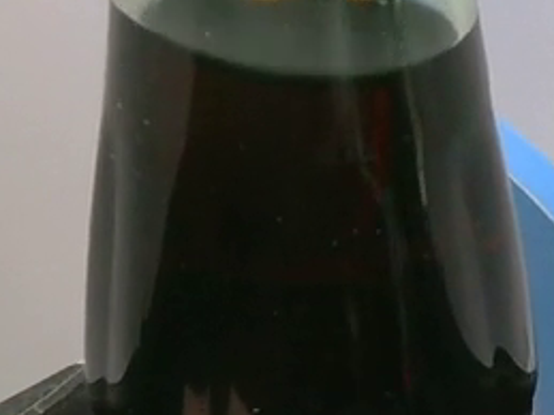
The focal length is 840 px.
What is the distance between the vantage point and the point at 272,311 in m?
0.094

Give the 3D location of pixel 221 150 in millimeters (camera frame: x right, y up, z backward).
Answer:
(-6, 6, -91)

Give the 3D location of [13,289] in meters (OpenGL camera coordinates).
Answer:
(-0.147, -0.047, -0.492)

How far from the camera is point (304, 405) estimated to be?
3.74 inches

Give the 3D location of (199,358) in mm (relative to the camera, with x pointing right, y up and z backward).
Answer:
(-9, -17, -97)

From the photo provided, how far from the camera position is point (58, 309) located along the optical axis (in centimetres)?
50.5

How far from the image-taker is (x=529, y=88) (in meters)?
0.438

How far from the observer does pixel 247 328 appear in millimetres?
94

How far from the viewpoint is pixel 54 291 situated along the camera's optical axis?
0.497 meters

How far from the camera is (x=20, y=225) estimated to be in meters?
0.467

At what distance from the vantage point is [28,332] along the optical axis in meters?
0.513

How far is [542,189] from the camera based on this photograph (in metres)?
0.172
